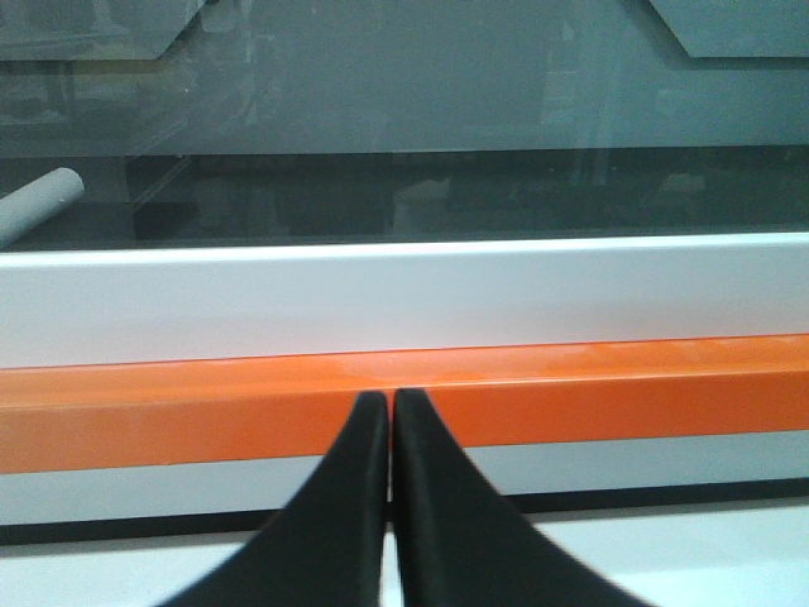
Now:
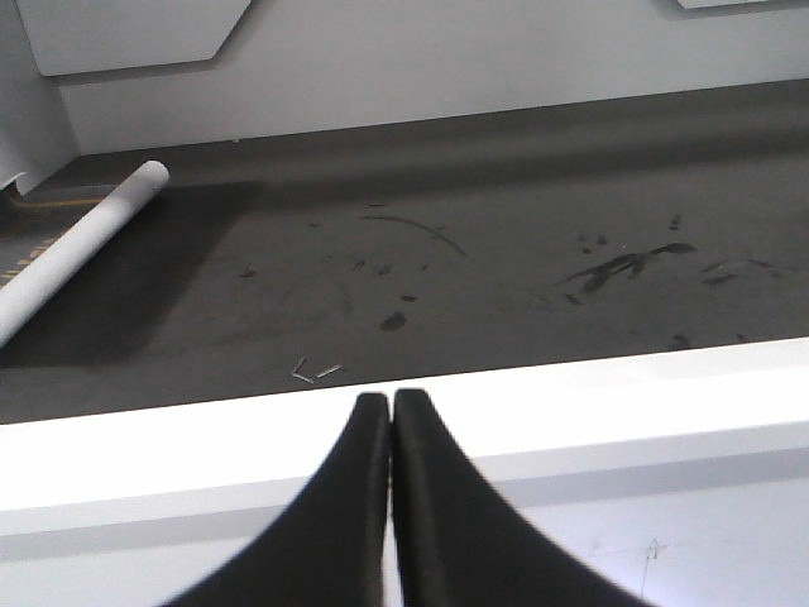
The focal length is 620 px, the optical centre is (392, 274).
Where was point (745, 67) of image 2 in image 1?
[745, 126]
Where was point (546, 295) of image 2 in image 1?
hidden
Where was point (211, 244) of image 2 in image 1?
hidden
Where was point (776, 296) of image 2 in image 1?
out of view
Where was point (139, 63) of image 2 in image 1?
[69, 59]
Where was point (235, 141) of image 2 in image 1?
[177, 157]
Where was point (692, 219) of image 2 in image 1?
hidden
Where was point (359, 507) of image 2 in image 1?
on the gripper
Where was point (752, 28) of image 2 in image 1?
[756, 85]
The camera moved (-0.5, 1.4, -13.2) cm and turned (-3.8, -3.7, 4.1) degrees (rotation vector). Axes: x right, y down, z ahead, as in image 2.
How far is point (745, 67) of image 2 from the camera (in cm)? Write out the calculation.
Same point in image 1: (745, 126)
Lens distortion: small
Without the rotation = (745, 126) rotated by (3.8, 3.7, -4.1) degrees = (794, 47)
Parallax in x = 794 − 745 = 49 px
Pixels from centre = 794 − 392 = 402 px
Depth = (focal length × move right − pixels from centre × move ahead) ÷ parallax = (620 × (-0.5) − 402 × (-13.2)) ÷ 49 = (-310 − (-5306.4)) ÷ 49 = 4996.4 ÷ 49 = 102.0 cm
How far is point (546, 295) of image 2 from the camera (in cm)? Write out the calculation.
Same point in image 1: hidden, so can't triangulate
Depth ≈ 47.8 cm
